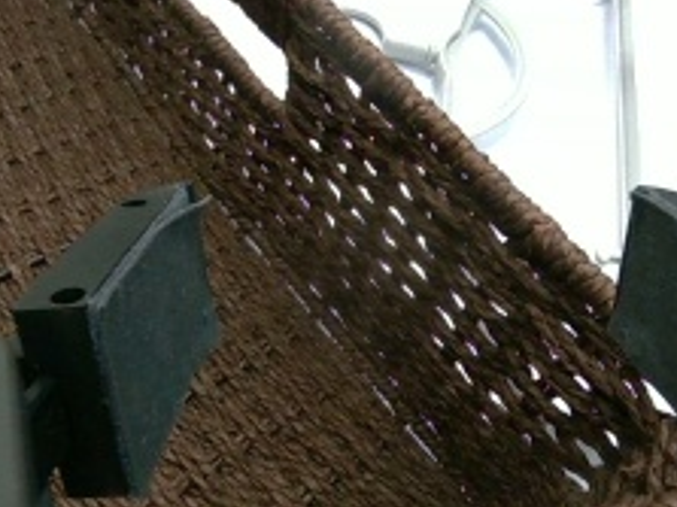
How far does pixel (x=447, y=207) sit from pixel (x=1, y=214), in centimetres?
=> 18.4 centimetres
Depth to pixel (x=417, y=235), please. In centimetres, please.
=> 18.2 centimetres
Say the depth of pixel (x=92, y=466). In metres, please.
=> 0.082 metres
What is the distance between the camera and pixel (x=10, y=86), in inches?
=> 11.9 inches
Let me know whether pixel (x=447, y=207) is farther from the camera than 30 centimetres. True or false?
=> False
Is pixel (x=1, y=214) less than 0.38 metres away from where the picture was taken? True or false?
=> True
